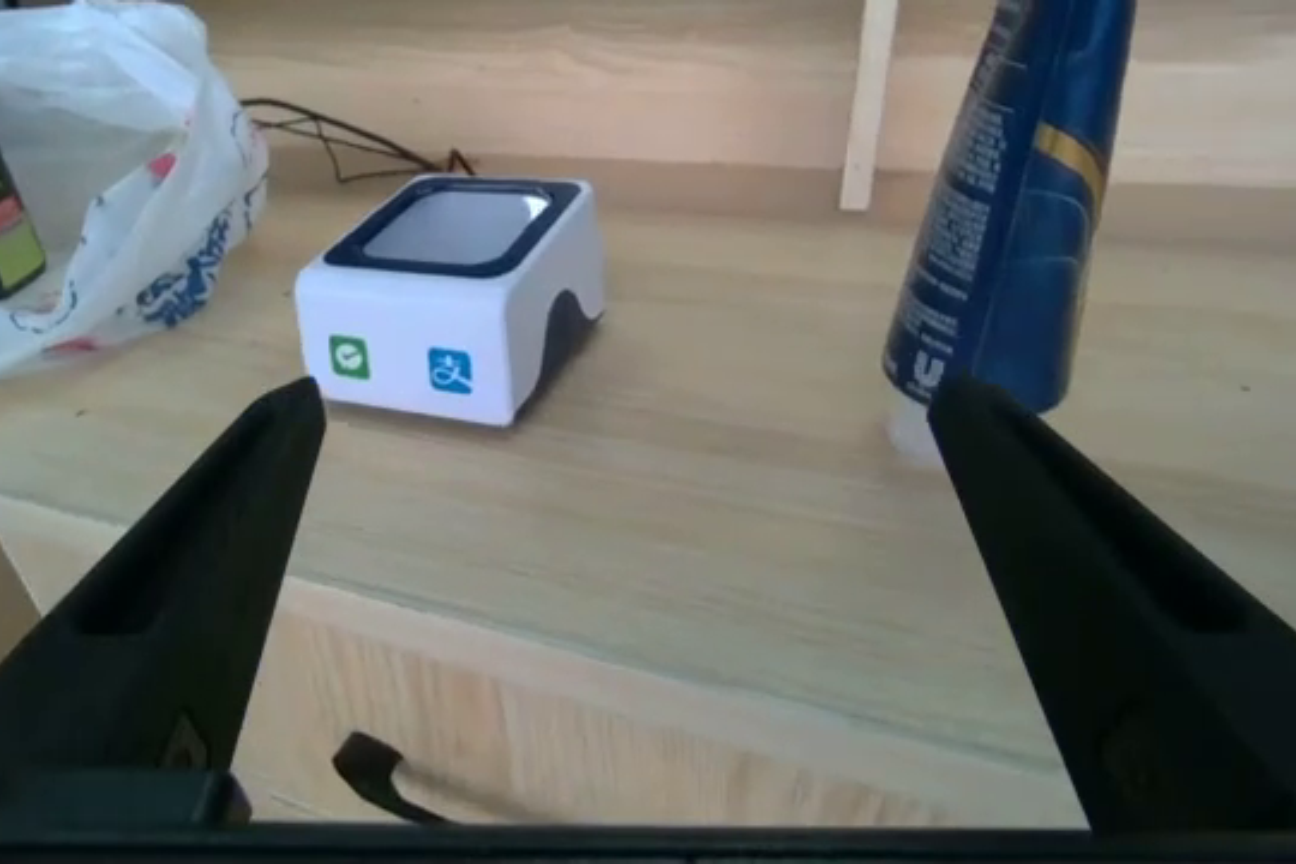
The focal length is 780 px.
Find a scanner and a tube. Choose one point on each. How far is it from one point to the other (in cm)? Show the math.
Scanner: pixel (450, 294), depth ≈ 28.7 cm
Tube: pixel (1004, 217), depth ≈ 20.9 cm
Difference in the image plane ≈ 16.2 cm
Depth difference = 28.7 - 20.9 = 7.8 cm
Distance = √(difference in the image plane² + depth difference²) = √(16.2² + 7.8²) = 18.0 cm
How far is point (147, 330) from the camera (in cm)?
41.2
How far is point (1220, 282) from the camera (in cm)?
35.6
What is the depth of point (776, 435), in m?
0.287
